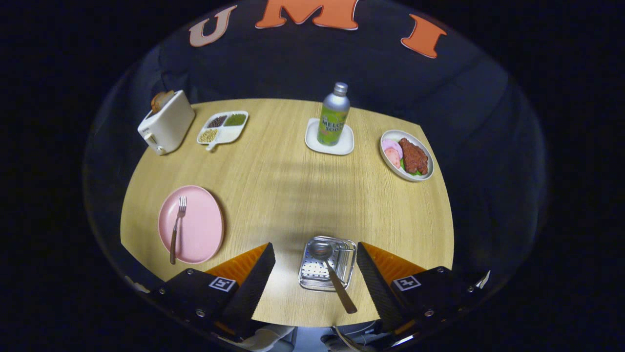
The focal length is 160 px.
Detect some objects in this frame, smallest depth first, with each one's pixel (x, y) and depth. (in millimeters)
metal tray: [313, 275], 258 mm
pink plate: [200, 233], 268 mm
fork with brown handle: [182, 205], 286 mm
green soda bottle: [336, 106], 290 mm
brown meat: [415, 159], 392 mm
white divided dish: [225, 134], 395 mm
white divided dish: [345, 145], 423 mm
white bowl: [395, 135], 452 mm

